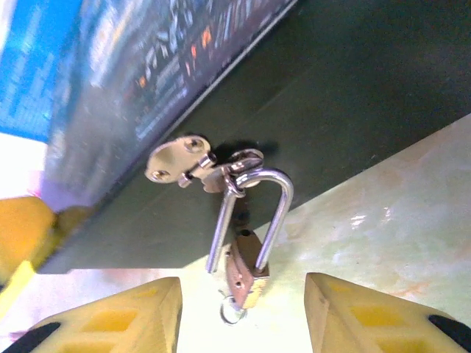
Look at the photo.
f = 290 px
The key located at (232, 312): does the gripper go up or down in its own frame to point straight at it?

down

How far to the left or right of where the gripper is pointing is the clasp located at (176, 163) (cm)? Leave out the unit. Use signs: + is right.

-2

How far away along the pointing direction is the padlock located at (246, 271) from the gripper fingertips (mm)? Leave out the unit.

29

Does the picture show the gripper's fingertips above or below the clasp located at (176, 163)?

below

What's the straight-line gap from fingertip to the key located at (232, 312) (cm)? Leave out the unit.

7

